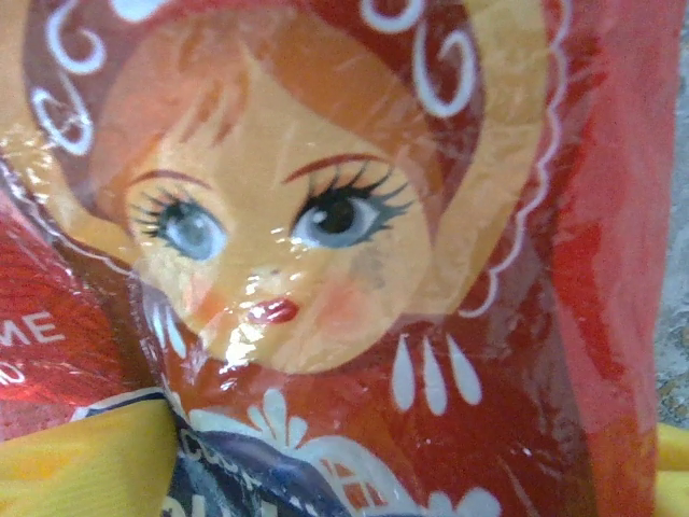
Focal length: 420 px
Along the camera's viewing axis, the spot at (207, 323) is 65 millimeters out.
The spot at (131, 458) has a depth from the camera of 76 millimeters.
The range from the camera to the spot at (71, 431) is 75 millimeters.
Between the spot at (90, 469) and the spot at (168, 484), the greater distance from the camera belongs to the spot at (168, 484).
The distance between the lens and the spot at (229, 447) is 74 millimeters.
